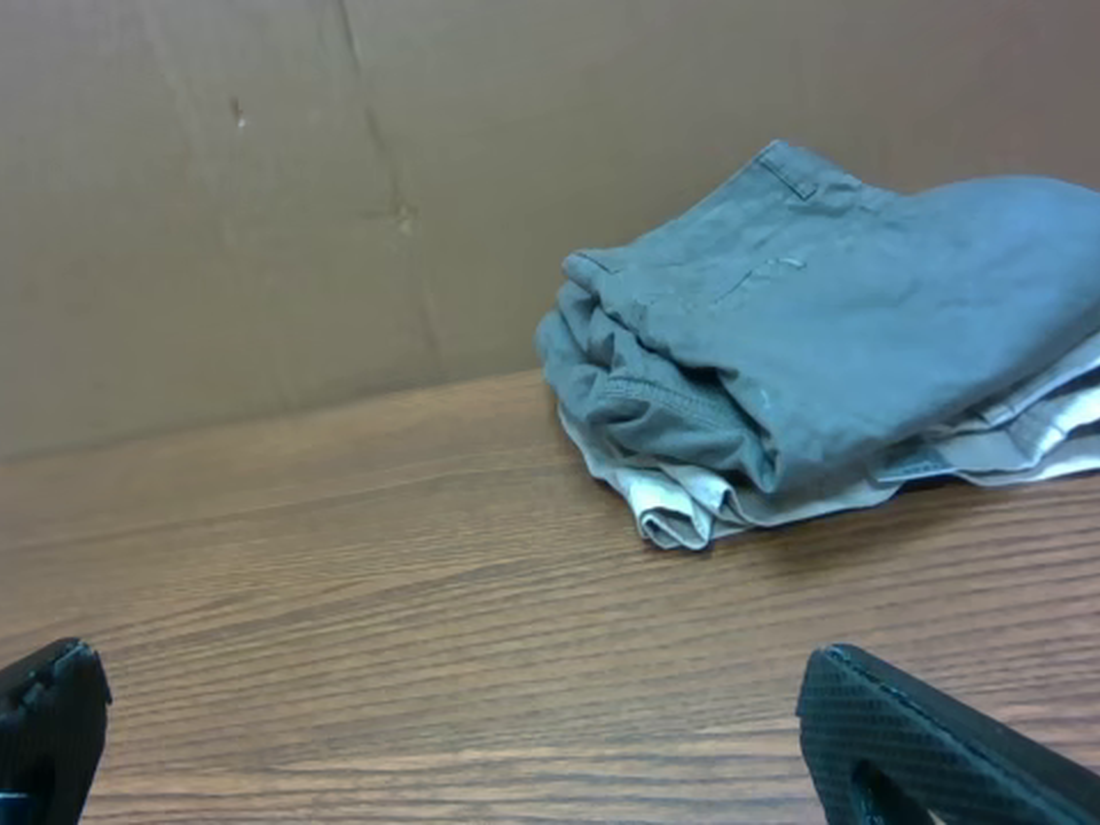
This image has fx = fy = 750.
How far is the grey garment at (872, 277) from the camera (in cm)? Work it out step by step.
Physical size: about 28.2 cm
Edge pixels: (597, 430), (1052, 179)
Apparent size = sqrt((1052 - 597)^2 + (430 - 179)^2) = 520 px
Distance = focal length * physical size / apparent size = 750 * 28.2 / 520 = 40.7 cm
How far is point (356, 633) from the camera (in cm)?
38.6
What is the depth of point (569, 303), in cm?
52.7
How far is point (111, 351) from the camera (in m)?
0.67
